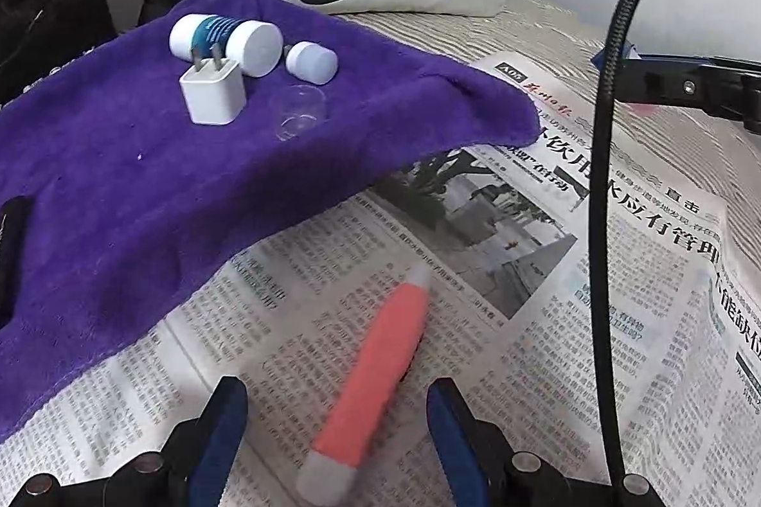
Q: To bring the pink tube toward the white charger plug, should the gripper drag it leftward in the image?
(1) no
(2) yes
A: 2
Q: Is the white charger plug's pixel x-coordinate greater than half the image width?
(1) yes
(2) no
A: 2
Q: Would moving the pink tube leftward in the camera view bring it horizontally closer to the blue-banded white bottle @ (225,42)?
(1) yes
(2) no
A: 1
Q: If a grasp were aimed at the exact centre of this view, on which side of the blue-banded white bottle @ (225,42) would the gripper close, right or left?
(1) left
(2) right
A: 2
Q: Sweeping a ruler's edge bottom-to-top across the picture, which object does it meet first, the white charger plug or the pink tube?
(1) the white charger plug
(2) the pink tube
A: 2
